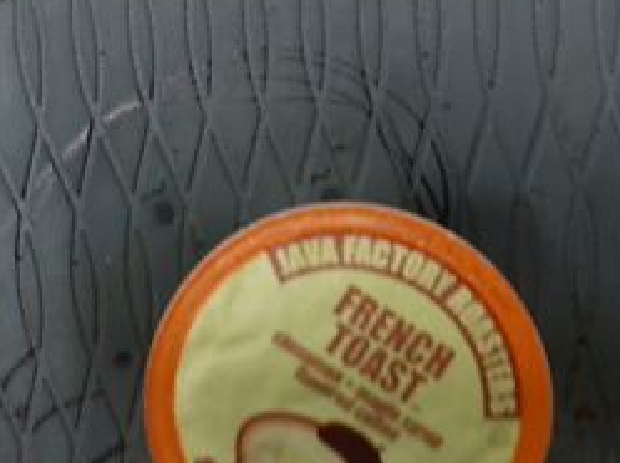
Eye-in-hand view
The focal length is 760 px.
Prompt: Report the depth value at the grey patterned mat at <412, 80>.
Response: 13.1 cm

